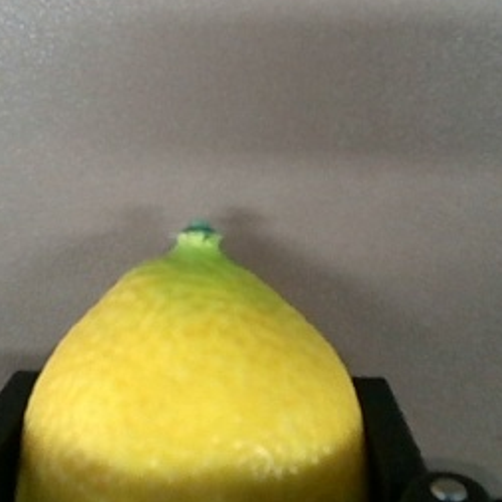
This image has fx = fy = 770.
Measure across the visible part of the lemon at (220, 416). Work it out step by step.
Actual size ~ 5.5 cm
Endpoints: (26, 416), (360, 416)
Size in pixels = 360 - 26 = 334 px
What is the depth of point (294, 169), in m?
0.160
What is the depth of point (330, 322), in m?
0.164
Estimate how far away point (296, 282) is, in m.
0.163
